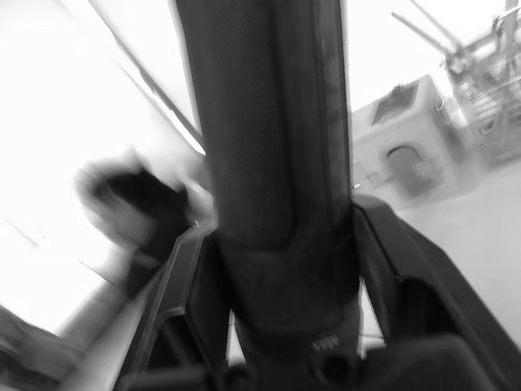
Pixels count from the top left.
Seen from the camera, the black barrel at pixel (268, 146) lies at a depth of 6 centimeters.
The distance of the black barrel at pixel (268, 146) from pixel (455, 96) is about 38 centimeters.
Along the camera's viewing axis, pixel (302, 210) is 7 centimeters out.
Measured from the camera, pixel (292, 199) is 7 centimeters away.
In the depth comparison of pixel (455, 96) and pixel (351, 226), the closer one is pixel (351, 226).
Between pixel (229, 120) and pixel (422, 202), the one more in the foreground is pixel (229, 120).
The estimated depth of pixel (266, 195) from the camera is 7 centimeters.
